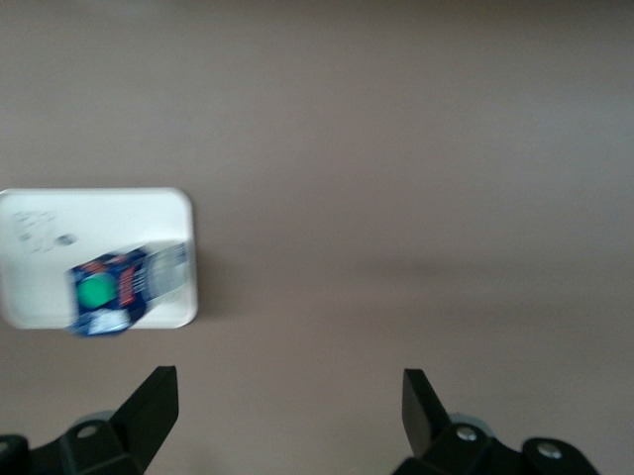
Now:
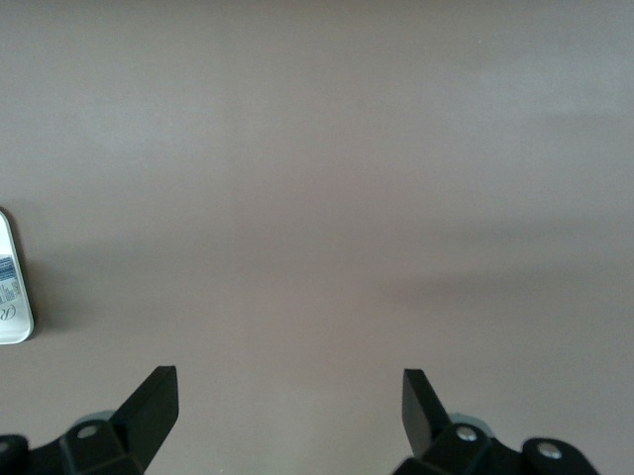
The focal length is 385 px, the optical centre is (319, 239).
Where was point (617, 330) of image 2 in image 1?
out of view
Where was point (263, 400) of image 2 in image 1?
hidden
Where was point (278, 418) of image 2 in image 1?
hidden
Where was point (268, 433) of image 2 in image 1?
hidden
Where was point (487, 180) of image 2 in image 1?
out of view
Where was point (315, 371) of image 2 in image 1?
[460, 375]
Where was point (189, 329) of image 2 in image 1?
[345, 325]
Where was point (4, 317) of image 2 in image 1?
[169, 300]
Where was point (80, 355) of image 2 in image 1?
[233, 345]
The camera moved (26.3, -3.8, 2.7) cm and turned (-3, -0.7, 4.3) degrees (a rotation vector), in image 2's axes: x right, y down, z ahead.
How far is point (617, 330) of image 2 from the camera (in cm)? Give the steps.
Match in image 1: out of view, so can't triangulate
Depth by eye ≈ 59.0 cm
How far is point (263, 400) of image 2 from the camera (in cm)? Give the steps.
Match in image 1: hidden, so can't triangulate
Depth by eye ≈ 62.5 cm
